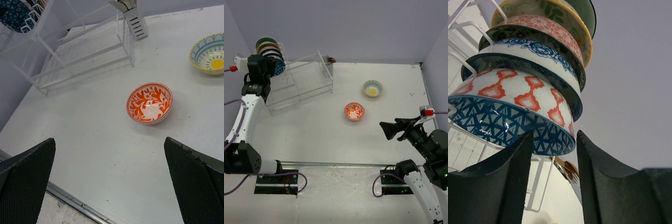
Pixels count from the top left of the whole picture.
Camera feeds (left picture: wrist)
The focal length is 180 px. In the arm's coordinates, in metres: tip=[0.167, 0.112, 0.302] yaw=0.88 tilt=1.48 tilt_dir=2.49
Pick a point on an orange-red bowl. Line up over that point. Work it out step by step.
Orange-red bowl: at (150, 103)
Where the gripper would land: (177, 196)
Offset right in the picture ≈ -0.022 m
Offset up in the picture ≈ 0.228 m
Picture right, in the arm's axes = (cos(yaw), sin(yaw)) = (cos(0.88), sin(0.88)) = (0.637, 0.771)
Picture up, in the arm's axes = (-sin(yaw), cos(yaw)) = (-0.771, 0.637)
Move = offset right × picture right + offset up × picture up = -0.022 × (0.637, 0.771) + 0.228 × (-0.771, 0.637) = (-0.190, 0.128) m
Goal = tip + move = (0.167, 0.112) + (-0.190, 0.128) = (-0.023, 0.240) m
Distance to move = √((-0.190)² + 0.128²) = 0.229 m
Lined up before the move (within 0.02 m)? 0.229 ≥ 0.02, so no
